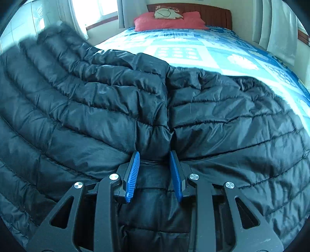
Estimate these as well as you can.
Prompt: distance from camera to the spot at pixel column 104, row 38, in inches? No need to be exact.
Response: From the lens, the spot at pixel column 104, row 38 is about 56 inches away.

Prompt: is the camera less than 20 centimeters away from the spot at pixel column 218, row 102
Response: yes

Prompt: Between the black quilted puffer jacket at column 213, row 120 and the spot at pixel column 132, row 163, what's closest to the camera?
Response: Of the spot at pixel column 132, row 163 and the black quilted puffer jacket at column 213, row 120, the one nearer the lens is the spot at pixel column 132, row 163.

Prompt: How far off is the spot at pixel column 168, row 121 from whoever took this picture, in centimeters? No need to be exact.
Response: Measured from the camera, the spot at pixel column 168, row 121 is 13 centimeters away.

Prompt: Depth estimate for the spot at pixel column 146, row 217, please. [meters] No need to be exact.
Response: The spot at pixel column 146, row 217 lies at roughly 0.08 meters from the camera.

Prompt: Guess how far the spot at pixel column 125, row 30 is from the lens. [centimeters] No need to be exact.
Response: The spot at pixel column 125, row 30 appears at a camera distance of 124 centimeters.

